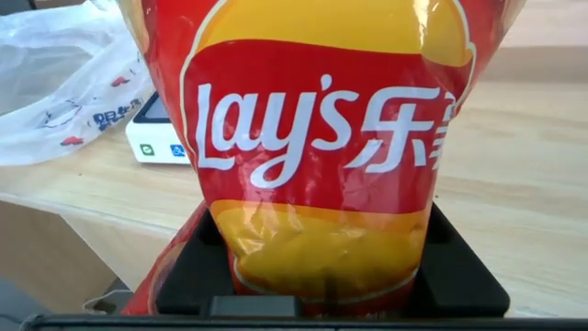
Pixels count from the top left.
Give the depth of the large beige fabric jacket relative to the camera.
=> Large beige fabric jacket not visible.
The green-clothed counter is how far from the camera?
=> Not in this picture.
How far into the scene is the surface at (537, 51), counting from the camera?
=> About 19.8 inches.
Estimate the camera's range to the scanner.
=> About 14.9 inches.
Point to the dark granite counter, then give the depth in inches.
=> Not in view.
